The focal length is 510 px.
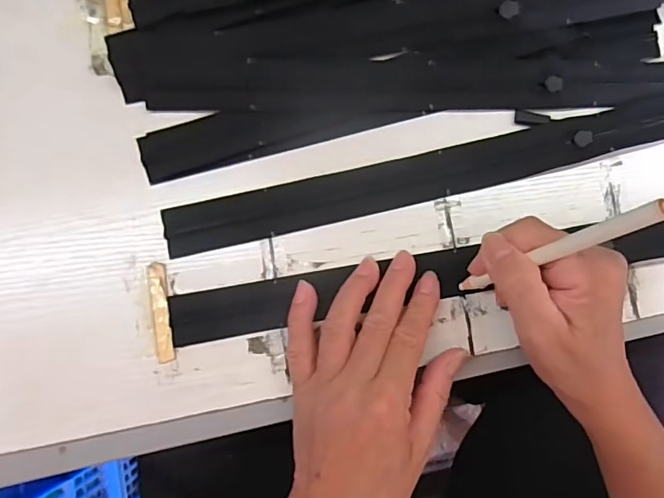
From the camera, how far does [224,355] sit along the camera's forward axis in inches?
12.52

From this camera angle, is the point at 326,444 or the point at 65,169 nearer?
the point at 326,444

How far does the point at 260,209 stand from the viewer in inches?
12.92

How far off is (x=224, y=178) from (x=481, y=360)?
198 mm

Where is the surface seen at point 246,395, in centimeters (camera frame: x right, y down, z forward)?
(-4.9, 8.7, 31.4)

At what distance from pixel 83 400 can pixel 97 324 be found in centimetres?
4.4

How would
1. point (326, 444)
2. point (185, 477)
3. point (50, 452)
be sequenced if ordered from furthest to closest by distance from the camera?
point (185, 477) > point (50, 452) > point (326, 444)

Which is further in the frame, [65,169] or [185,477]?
[185,477]

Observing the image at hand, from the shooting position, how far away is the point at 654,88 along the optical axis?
33.0 centimetres

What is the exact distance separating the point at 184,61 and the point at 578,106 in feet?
0.84

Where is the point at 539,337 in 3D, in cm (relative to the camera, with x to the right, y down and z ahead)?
(10.7, 4.5, 25.1)

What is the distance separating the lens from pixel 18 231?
33.2 centimetres

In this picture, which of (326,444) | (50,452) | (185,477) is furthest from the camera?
(185,477)

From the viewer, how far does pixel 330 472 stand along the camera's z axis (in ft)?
0.89

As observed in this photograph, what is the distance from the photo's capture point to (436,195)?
1.074 feet

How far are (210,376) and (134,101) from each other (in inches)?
6.90

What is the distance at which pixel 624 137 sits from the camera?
32.5 cm

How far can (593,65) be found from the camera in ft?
1.07

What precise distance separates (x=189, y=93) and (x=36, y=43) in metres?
0.10

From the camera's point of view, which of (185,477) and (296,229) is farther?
(185,477)

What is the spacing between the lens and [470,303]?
1.046 ft

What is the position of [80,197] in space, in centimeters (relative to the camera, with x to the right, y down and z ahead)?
(-14.9, -3.1, 33.3)

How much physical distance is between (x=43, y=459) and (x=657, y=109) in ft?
1.46
